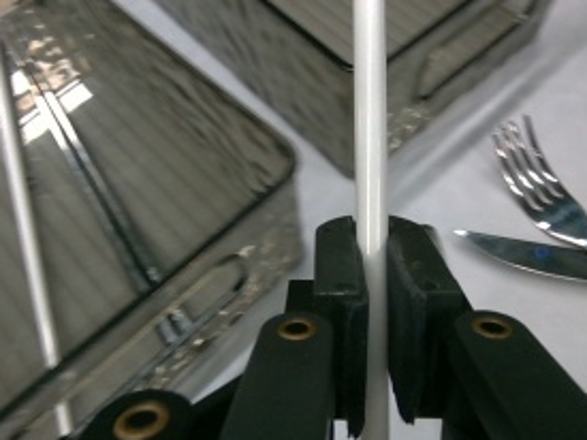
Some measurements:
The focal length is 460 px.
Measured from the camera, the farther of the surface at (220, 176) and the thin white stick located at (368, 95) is the surface at (220, 176).
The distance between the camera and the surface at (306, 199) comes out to 23 centimeters.
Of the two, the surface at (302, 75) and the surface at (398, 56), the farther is the surface at (302, 75).
